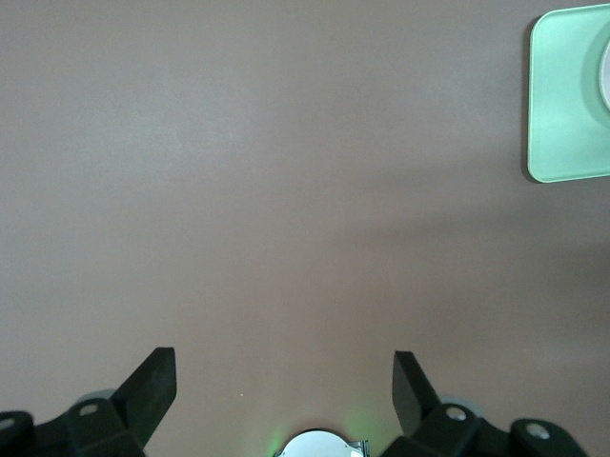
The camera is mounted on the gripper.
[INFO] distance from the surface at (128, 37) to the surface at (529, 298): 821 mm
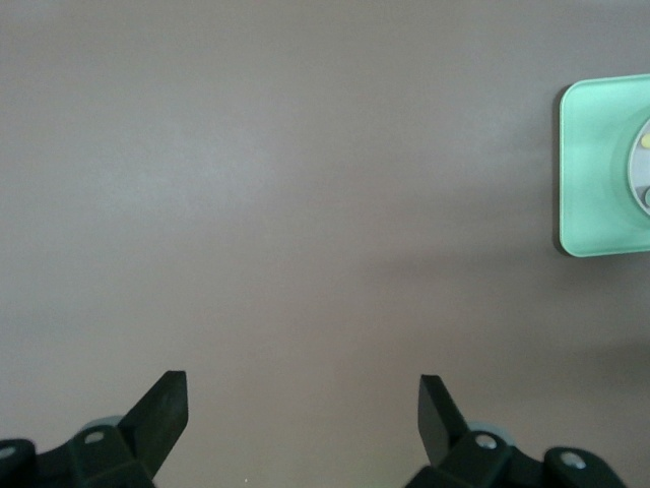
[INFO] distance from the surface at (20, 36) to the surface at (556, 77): 796 mm
